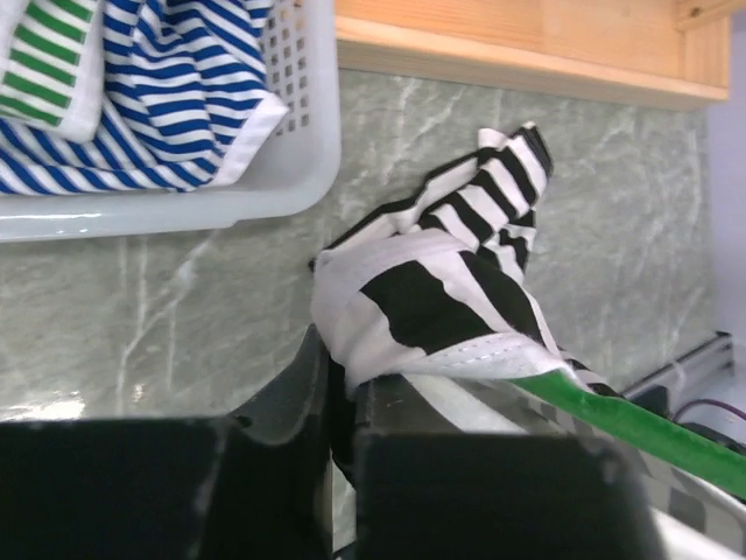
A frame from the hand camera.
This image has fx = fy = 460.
<question>Judging by the picture, is the basket near (294, 169) right of the gripper or left of it? Answer in JSON.</question>
<answer>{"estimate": "left"}</answer>
<question>Holding the gripper in place, does the striped cloth near (190, 111) have to shift left to align with it horizontally? Answer in JSON.</question>
<answer>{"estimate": false}</answer>
